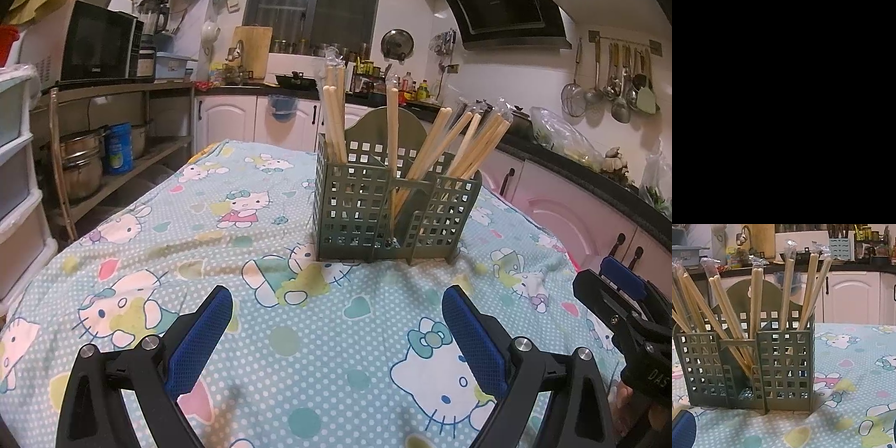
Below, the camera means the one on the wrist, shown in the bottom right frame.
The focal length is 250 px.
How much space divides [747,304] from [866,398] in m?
0.207

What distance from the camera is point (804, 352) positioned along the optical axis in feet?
0.890

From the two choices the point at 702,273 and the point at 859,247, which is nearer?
the point at 702,273

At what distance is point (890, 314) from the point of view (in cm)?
139.7

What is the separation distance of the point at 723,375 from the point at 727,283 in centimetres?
158.9

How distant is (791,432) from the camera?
248 millimetres

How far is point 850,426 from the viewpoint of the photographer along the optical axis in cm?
25.4

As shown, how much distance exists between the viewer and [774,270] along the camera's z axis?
1697 mm

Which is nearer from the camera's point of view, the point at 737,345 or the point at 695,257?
the point at 737,345

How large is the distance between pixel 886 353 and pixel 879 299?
1.294m

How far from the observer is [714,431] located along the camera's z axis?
0.263 m

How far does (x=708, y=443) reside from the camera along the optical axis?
0.242 meters

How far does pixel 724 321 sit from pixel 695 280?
1.598m

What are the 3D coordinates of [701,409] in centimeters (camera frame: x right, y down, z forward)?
(-10.9, 9.5, 30.2)

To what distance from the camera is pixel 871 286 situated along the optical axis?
1.617m

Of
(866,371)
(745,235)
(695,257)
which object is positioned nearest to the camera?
(866,371)

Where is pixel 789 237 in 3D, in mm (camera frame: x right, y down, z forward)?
(45, -911, 2150)

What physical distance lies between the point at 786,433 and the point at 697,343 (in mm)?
151

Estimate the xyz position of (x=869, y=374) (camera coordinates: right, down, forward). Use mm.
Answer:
(138, 61, 378)

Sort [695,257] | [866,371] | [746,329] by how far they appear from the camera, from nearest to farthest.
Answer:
[746,329] < [866,371] < [695,257]

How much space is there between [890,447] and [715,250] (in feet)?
7.070

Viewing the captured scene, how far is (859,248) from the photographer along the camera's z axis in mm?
1989

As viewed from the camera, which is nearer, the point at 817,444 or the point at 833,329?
the point at 817,444
